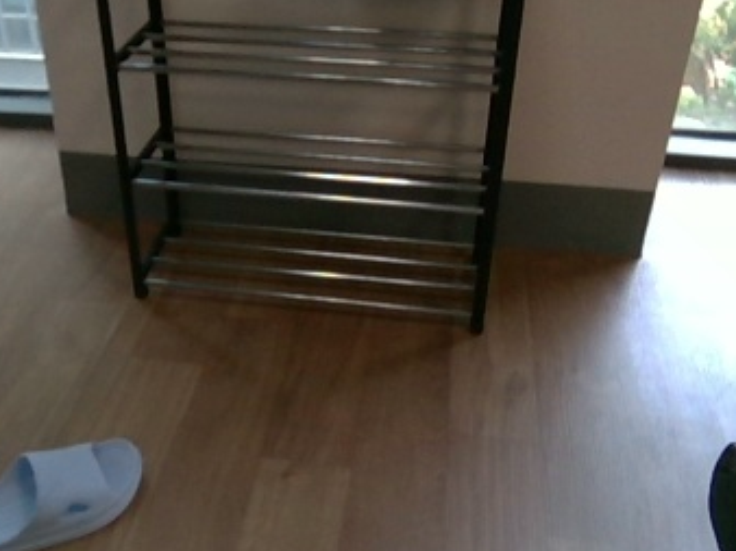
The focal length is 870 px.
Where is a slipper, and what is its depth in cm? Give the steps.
Position in the image: (55, 495)
Edges: (44, 450), (71, 538)
Size in pixels = √((71 - 44)² + (538 - 450)²) = 92 px
Actual size ≈ 9.5 cm
Depth = focal length · actual size / size in pixels = 870 · 9.5 / 92 = 89.8 cm
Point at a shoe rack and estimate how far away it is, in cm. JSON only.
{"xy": [166, 184], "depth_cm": 132.2}
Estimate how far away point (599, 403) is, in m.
1.023
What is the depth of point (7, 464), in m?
0.930
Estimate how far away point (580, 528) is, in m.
0.868
